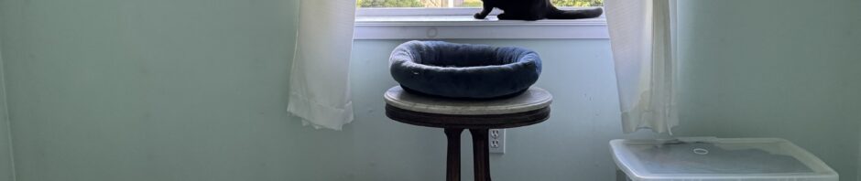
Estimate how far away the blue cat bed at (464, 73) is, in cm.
161.3
